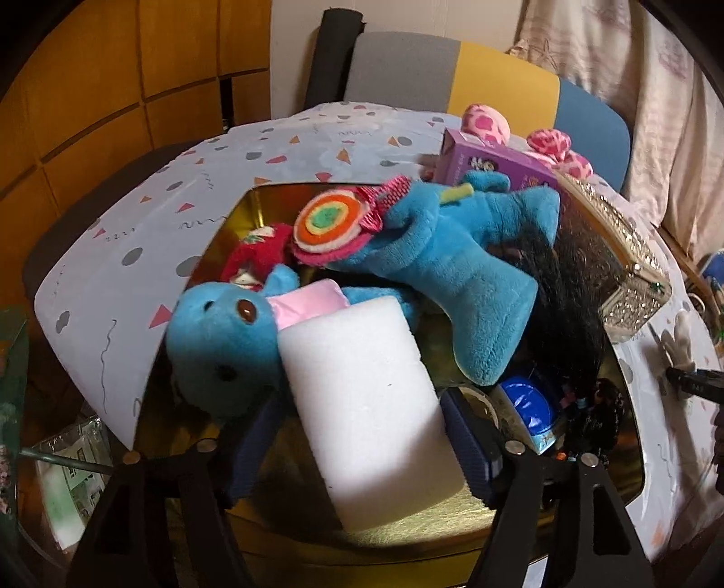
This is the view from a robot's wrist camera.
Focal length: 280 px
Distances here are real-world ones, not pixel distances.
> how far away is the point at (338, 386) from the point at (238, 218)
About 18 centimetres
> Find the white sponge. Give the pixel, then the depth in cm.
(362, 403), 10 centimetres
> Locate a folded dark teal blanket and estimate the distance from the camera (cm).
Not in this picture
